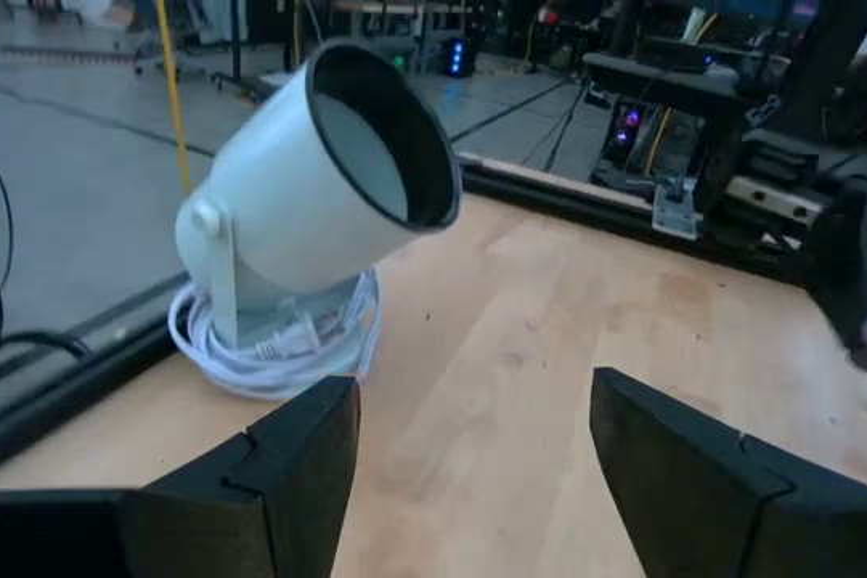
- By how much should the gripper move forward to bring its tips level with the white lamp-like fixture?
- 0.138 m
- Please report the left/right offset of the white lamp-like fixture from the gripper.
- Left: 0.053 m
- In the gripper's own coordinates, how far up or down is the white lamp-like fixture from its approach axis?
- Up: 0.022 m
